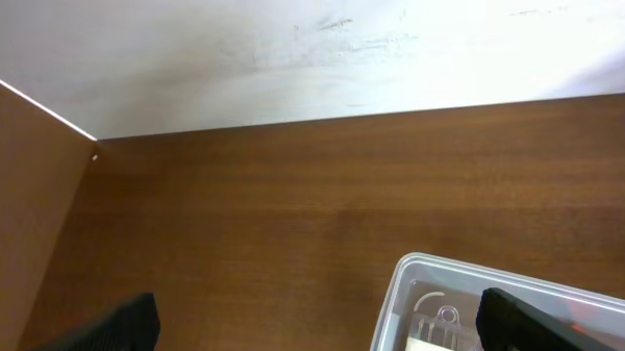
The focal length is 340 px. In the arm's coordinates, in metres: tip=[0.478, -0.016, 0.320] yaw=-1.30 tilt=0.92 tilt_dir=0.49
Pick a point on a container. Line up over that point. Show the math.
Container: at (613, 319)
Where the gripper would land: (399, 336)
Error right in the picture ≈ 0.210 m
Error up in the picture ≈ 0.014 m
Picture right, in the arm's axes = (cos(yaw), sin(yaw)) = (cos(-1.30), sin(-1.30)) = (0.267, -0.964)
Picture up, in the arm's axes = (-sin(yaw), cos(yaw)) = (0.964, 0.267)
Move = error right × picture right + error up × picture up = 0.210 × (0.267, -0.964) + 0.014 × (0.964, 0.267) = (0.070, -0.199) m
Goal = tip + move = (0.478, -0.016) + (0.070, -0.199) = (0.548, -0.215) m
Length of the move = √(0.070² + (-0.199)²) = 0.211 m
Lined up before the move (within 0.02 m)? 0.211 ≥ 0.02, so no
